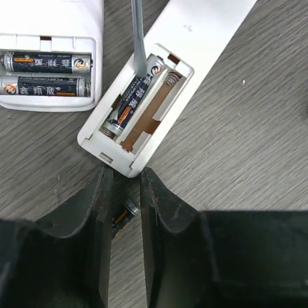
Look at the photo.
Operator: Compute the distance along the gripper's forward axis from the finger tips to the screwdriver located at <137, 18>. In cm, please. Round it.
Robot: 3
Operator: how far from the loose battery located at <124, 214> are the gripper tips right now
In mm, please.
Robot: 23
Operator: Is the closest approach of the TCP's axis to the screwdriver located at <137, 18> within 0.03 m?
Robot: No.
